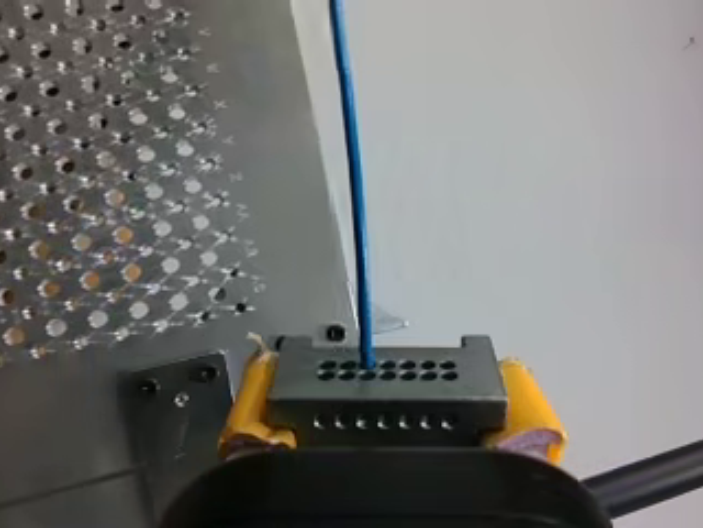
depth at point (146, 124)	35.9 cm.
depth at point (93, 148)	35.2 cm.
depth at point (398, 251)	42.0 cm.
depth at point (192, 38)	36.8 cm.
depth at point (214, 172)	36.4 cm.
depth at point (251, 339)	35.9 cm.
